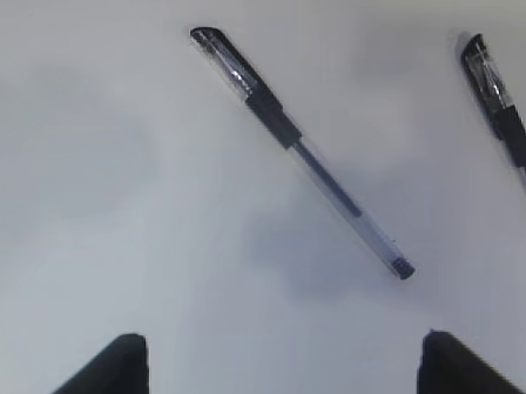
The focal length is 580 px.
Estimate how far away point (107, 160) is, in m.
0.256
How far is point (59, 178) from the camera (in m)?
0.252
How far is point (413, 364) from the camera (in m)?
0.276
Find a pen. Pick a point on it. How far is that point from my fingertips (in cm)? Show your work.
Where the fingertips would meet: at (285, 374), depth: about 12.0 cm
Pen: at (245, 82), depth: about 26.4 cm
Ahead = object depth - fingertip depth = 26.4 - 12.0 = 14.4 cm
Right of the fingertips: about -1.5 cm
Down from the fingertips: about -9.6 cm
Total distance = sqrt(ahead^2 + right^2 + down^2) = sqrt(14.4^2 + (-1.5)^2 + (-9.6)^2) = 17.4 cm
